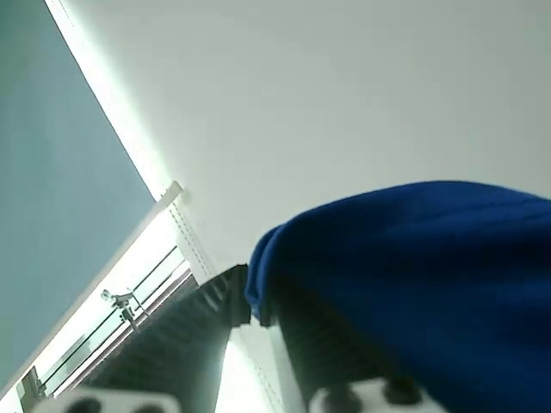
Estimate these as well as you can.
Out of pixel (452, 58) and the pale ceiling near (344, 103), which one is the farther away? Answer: The pale ceiling near (344, 103)
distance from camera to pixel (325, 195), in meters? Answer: Approx. 0.586 m
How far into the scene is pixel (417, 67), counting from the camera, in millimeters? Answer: Approx. 491 mm
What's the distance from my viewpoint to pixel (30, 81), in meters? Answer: Approx. 1.021 m
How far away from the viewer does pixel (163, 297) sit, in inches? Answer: Approx. 39.4 in
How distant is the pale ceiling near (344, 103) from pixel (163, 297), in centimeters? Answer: Approx. 70.3 cm
